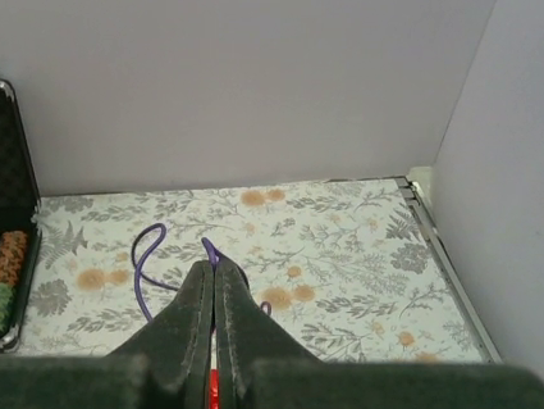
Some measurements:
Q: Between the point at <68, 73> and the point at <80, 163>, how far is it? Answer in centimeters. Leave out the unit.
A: 15.9
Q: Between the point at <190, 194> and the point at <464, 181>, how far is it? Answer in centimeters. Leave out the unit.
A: 42.9
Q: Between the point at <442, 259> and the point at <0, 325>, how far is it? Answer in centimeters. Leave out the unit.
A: 63.0
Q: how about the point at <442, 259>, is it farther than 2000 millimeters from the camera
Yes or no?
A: No.
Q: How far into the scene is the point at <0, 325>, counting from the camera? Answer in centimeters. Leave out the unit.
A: 58.0
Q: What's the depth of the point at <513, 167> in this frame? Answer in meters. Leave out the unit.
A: 0.666
